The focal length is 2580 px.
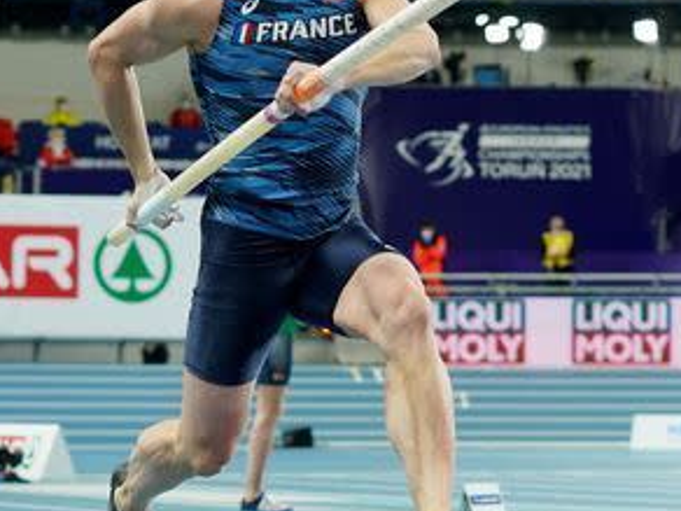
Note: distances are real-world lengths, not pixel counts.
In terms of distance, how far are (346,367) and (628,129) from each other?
5.14m

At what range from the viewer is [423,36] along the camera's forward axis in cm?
619

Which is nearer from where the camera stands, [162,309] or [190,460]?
[190,460]

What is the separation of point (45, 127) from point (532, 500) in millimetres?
14860

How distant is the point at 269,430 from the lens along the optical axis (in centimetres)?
1326

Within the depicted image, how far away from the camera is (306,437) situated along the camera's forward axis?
66.1ft

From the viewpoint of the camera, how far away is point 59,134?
92.4 feet

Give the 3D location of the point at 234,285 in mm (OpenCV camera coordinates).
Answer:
(-269, 77, 6579)

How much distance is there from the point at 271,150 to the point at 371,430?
51.7 ft

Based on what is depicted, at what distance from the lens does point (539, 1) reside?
29834mm

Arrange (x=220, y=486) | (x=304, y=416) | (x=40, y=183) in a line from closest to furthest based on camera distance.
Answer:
1. (x=220, y=486)
2. (x=304, y=416)
3. (x=40, y=183)

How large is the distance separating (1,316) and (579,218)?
7.35 meters

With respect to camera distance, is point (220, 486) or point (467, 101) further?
point (467, 101)

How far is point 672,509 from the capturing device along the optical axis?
44.7 ft

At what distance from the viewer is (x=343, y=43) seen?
6.51 meters

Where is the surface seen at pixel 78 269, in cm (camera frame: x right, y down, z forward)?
(-248, 13, 2466)

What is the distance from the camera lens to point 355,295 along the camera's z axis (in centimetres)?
632

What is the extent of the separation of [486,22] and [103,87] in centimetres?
2295

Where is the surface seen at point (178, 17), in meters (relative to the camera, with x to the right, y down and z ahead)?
(-0.41, -0.60, 6.57)

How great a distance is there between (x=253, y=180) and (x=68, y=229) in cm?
1837

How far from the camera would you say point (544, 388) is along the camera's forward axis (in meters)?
24.3

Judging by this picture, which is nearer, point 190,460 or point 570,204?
point 190,460

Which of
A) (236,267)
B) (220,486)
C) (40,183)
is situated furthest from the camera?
(40,183)
